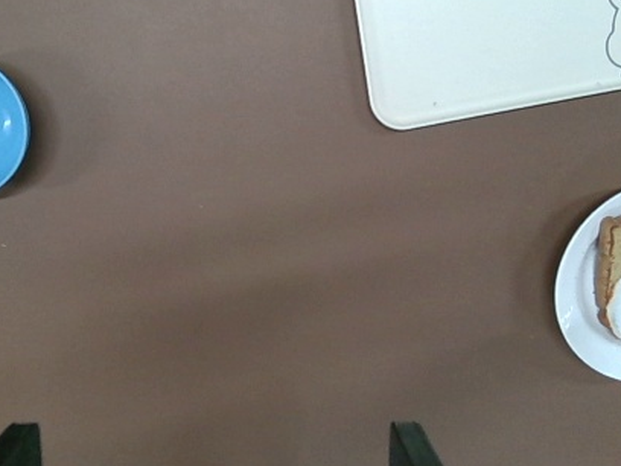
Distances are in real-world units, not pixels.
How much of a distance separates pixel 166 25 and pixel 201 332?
317mm

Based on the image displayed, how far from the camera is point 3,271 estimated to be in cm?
58.4

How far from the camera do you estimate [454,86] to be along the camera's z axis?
0.600m

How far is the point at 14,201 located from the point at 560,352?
0.609 meters

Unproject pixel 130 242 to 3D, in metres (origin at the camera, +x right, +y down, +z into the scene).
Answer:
(-0.186, 0.010, 0.594)

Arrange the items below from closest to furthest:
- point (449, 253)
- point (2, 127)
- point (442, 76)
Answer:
point (2, 127) < point (442, 76) < point (449, 253)

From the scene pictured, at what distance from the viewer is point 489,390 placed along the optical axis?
68.4cm

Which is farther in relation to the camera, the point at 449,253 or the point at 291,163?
the point at 449,253

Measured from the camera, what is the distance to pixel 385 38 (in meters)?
0.581

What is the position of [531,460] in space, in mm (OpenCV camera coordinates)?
(253, 262, 711)

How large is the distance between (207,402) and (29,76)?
387mm

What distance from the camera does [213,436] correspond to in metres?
0.654

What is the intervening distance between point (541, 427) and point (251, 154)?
453mm

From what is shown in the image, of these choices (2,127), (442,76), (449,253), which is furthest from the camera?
(449,253)

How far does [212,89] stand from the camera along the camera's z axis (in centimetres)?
57.1

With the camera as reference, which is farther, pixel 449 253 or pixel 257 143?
pixel 449 253

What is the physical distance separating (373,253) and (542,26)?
0.922 feet

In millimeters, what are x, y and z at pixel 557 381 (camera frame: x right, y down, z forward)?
(275, 166, 692)

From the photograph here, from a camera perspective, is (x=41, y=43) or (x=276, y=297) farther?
(x=276, y=297)

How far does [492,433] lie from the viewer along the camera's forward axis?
0.697 metres

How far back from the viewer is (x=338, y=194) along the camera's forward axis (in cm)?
61.1

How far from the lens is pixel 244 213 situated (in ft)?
1.978

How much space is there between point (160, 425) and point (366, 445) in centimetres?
23.1
